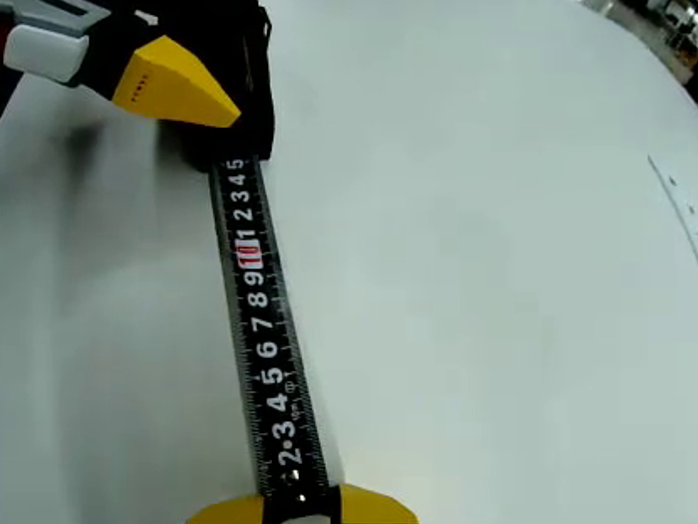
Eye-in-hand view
What's the spatial distance between the blade located at [267, 331] and the tape measure case located at [229, 36]? Answer: 12 cm.
What's the spatial distance between the surface at [418, 311] and the surface at [222, 199]? Answer: 10 cm.
What's the spatial distance between the surface at [151, 299] and the surface at [130, 484]? Answer: 8 cm.
What's the spatial distance between the surface at [42, 373] and the surface at [314, 76]? Answer: 22 cm.
From this vantage point, how far off is the surface at [418, 311]? Answer: 15 cm.
Are the camera and the surface at [250, 237] separated by more than 10 cm? Answer: Yes.
I want to know how far the tape measure case located at [229, 36] is from the camera. Answer: 12 cm.
checking depth order, the surface at [151, 299] or the surface at [314, 76] nearer the camera? Answer: The surface at [151, 299].
